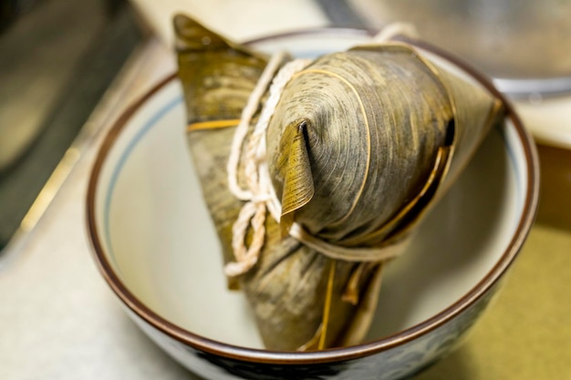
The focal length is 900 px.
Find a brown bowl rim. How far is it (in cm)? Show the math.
Position in the image: (335, 352)
Edges: (101, 272), (535, 199)
Apparent size = sqrt((535 - 101)**2 + (272 - 199)**2) = 440 px
Real size ~ 13.0 cm
Depth = focal length * real size / apparent size = 900 * 13.0 / 440 = 26.6 cm
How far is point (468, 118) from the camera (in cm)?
28.8
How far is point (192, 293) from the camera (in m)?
0.338
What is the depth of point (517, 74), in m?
0.367
